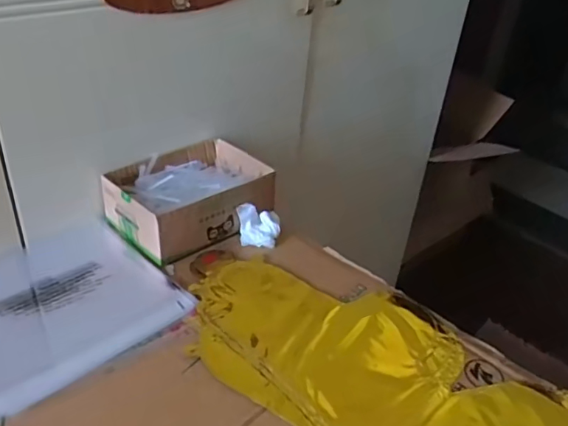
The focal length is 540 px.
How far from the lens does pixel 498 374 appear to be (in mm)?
539

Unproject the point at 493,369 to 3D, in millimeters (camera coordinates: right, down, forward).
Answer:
(212, 158, 543)

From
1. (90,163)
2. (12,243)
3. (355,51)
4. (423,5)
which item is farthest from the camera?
(355,51)

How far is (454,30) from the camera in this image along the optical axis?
1.24 meters

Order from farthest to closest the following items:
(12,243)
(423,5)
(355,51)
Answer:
(355,51) > (423,5) > (12,243)

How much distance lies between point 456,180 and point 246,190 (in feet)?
5.41

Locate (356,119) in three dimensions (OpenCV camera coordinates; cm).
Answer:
(21.5, -27.6, 158.9)

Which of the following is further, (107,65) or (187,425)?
(107,65)

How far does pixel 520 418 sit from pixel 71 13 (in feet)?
2.19

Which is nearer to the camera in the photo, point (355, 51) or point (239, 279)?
point (239, 279)

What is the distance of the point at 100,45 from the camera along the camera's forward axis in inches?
27.13

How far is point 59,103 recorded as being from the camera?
688mm

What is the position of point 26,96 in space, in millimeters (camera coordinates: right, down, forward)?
(-318, -145, 666)

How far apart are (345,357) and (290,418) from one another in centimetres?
9.1

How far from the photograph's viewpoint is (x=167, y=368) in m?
0.51

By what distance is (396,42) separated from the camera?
1433 mm

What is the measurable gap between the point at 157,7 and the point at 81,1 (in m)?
0.11

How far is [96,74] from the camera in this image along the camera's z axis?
0.70m

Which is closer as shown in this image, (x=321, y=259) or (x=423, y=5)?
(x=321, y=259)

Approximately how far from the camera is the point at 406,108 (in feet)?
4.71

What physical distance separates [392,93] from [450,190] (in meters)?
0.84

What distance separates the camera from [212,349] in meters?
0.53

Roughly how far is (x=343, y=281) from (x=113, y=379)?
0.28 m
